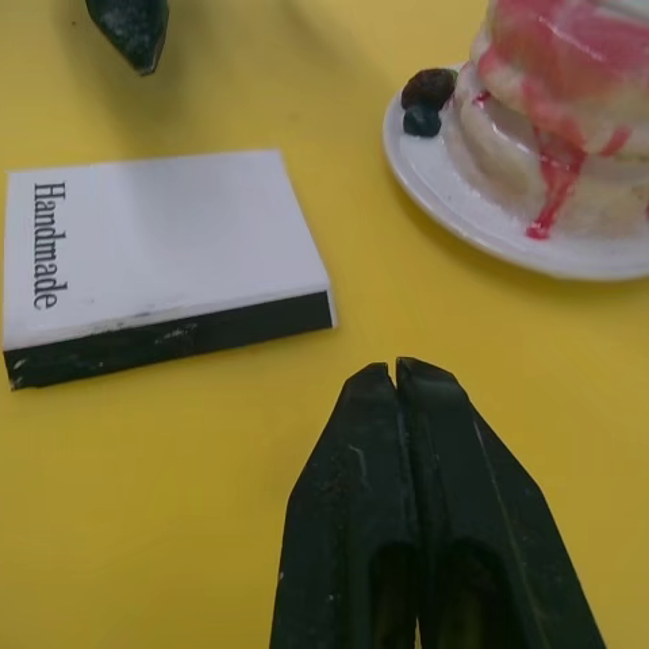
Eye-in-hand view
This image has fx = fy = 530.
[request] Tell me the distance from the camera to the cake. A rough figure will do.
[reply] 14 cm
[request] Tell me if the matchbox would slide into a 4.5 cm opening without touching the sides. Return a boolean.
[reply] false
[request] Camera distance of the matchbox? A rough figure will do.
[reply] 14 cm
